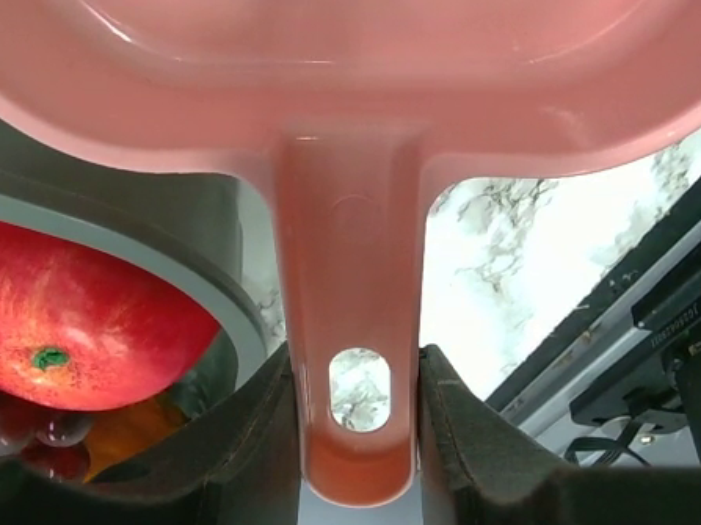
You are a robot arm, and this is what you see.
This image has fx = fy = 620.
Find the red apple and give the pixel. (49, 309)
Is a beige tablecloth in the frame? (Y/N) N.
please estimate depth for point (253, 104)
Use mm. 114
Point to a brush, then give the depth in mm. No brush visible.
